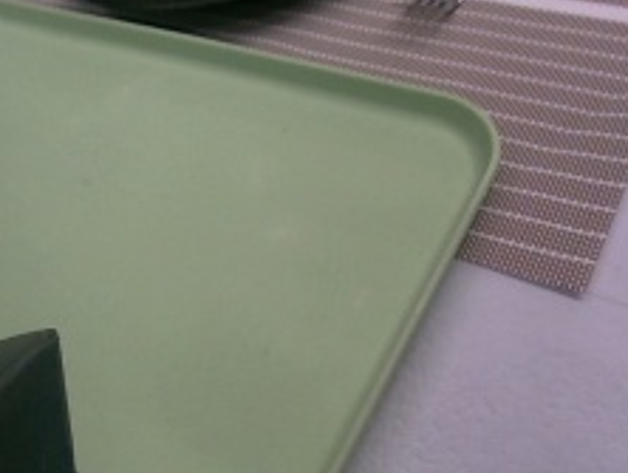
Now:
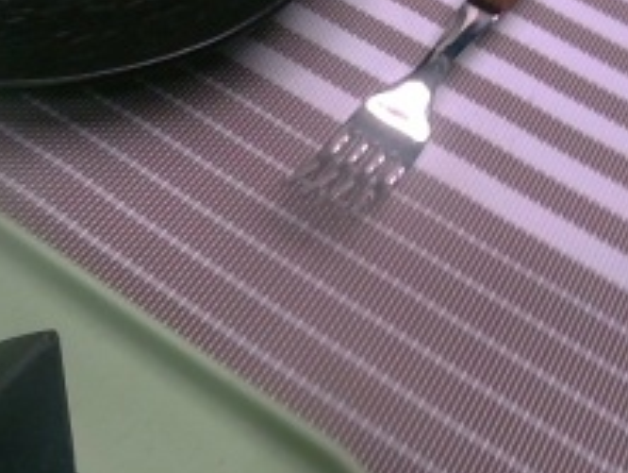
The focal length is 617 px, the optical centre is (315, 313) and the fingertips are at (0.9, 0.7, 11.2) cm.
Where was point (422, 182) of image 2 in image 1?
[475, 3]
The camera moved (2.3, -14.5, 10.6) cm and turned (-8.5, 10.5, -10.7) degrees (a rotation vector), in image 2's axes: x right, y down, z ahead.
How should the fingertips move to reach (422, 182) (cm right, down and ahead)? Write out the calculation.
In image 1: (475, 3)
Lens distortion: small
With the camera's turn undone = (475, 3) rotated by (8.5, -10.5, 10.7) degrees = (433, -78)
Parallax in y = -78 - 182 = -260 px
Pixels from centre = -78 - 313 = -391 px
Depth = (focal length * move down - pixels from centre * move ahead) / parallax = (617 * (-14.5) - (-391) * 10.6) / (-260) = (-8946.5 - (-4144.6)) / (-260) = -4801.9 / (-260) = 18.5 cm
Right of the camera = (x - centre x) * depth / focal length = (422 - 315) * 18.5 / 617 = 3.2 cm
Down from the camera = (y - centre y) * depth / focal length = (182 - 313) * 18.5 / 617 = -3.9 cm
From the fingertips = (right, down, depth) - fingertips = (3.2, -3.9, 18.5) - (0.9, 0.7, 11.2) = (2.3, -4.6, 7.3) cm
Between the fingers? no
